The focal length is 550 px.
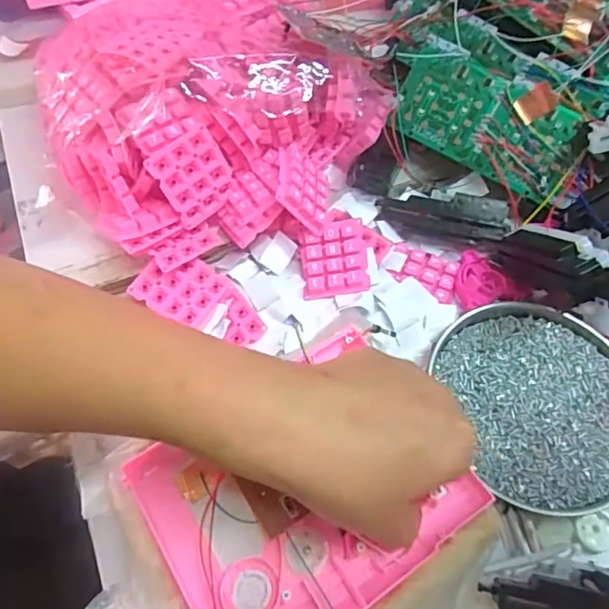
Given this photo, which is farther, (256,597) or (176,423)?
(256,597)

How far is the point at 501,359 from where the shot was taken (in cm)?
38.1

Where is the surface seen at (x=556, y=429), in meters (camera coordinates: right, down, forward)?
(0.160, 0.079, 0.350)

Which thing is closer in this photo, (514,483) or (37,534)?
(514,483)

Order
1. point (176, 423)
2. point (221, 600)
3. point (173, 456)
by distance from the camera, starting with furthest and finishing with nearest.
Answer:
point (173, 456), point (221, 600), point (176, 423)

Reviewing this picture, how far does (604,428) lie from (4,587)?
406mm

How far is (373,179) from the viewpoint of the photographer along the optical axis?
0.43m

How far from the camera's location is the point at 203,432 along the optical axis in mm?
213

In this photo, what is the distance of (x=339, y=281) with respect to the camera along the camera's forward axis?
406 mm

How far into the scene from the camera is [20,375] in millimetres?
217

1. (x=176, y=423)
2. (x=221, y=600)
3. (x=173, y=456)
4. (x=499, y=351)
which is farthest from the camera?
(x=499, y=351)

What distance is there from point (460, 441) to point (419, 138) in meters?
0.27

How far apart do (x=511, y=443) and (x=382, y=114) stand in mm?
269

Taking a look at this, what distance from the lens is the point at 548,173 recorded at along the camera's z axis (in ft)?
1.34

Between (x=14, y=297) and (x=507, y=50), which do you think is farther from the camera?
(x=507, y=50)

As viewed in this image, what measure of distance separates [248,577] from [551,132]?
1.200ft

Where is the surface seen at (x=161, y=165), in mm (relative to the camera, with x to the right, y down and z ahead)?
(-98, -96, 374)

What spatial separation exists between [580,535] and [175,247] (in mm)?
323

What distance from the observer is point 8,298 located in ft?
0.73

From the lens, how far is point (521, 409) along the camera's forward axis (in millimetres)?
361

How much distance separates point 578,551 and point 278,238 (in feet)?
0.94

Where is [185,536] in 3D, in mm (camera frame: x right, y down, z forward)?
(-65, 126, 303)

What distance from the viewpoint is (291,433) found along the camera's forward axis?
221mm
